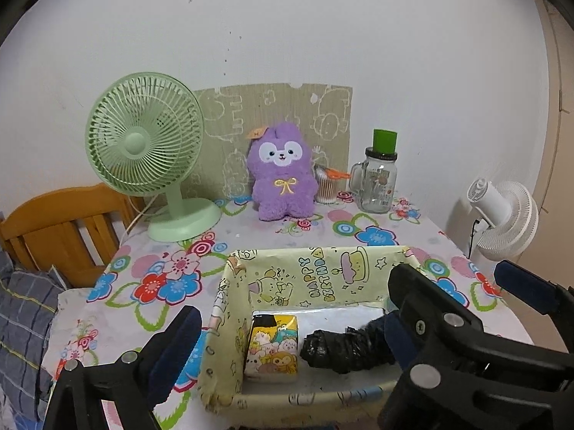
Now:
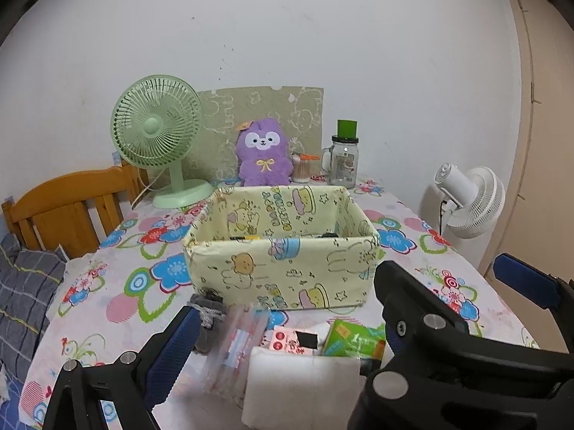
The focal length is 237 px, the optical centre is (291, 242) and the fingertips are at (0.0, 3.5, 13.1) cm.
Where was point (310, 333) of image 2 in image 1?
out of view
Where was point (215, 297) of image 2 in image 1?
out of view
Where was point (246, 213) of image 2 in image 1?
[275, 283]
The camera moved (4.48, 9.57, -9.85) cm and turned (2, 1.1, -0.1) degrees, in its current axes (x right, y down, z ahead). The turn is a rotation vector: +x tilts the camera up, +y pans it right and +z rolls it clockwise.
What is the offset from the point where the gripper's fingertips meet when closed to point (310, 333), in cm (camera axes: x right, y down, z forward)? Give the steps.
In image 1: out of view, so can't triangulate
Depth ≈ 21.2 cm
Right of the camera ≈ 1.8 cm
Down from the camera ≈ 8.6 cm
From the fingertips = (right, down, depth) - fingertips = (1.8, 8.6, 21.2) - (0.0, 3.5, 13.1) = (1.8, 5.1, 8.1) cm
If I closed now, would that point be between the fingertips? no
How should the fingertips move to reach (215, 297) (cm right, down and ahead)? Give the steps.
In image 1: out of view, so can't triangulate
Depth ≈ 21.7 cm
Right of the camera ≈ -7.4 cm
Down from the camera ≈ 5.3 cm
From the fingertips = (right, down, depth) - fingertips = (-7.4, 5.3, 21.7) - (0.0, 3.5, 13.1) = (-7.4, 1.8, 8.6) cm
If I closed now, would that point be between the fingertips? no
